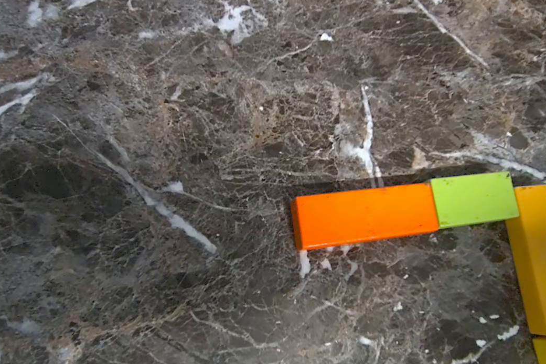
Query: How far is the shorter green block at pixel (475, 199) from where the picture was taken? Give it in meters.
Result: 0.227m
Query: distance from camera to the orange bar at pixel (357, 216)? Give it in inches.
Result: 8.2in
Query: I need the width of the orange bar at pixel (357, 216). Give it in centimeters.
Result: 2.9cm
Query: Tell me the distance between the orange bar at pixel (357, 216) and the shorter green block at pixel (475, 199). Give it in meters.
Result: 0.083m
